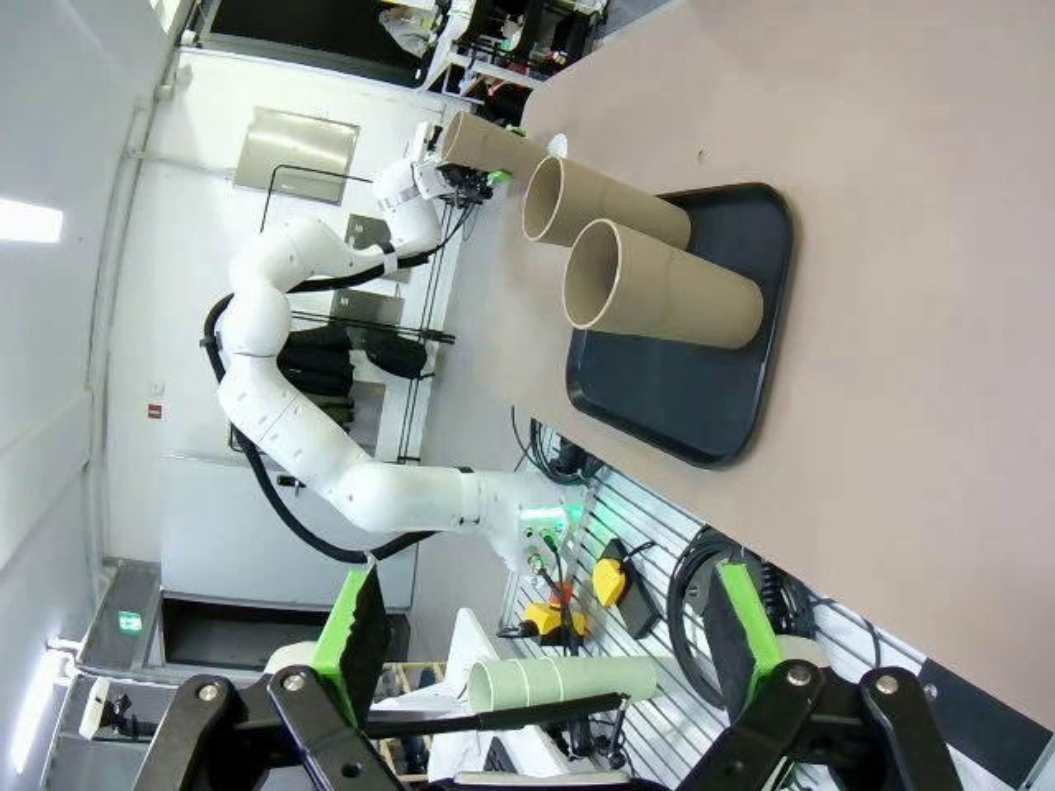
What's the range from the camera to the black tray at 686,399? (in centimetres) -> It's about 57.1cm away.
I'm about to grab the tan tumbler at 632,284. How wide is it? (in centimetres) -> 7.2cm or so.
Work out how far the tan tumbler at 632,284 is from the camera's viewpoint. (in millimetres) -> The depth is 413mm.
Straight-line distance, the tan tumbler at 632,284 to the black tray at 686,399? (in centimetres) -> Around 19.4cm.
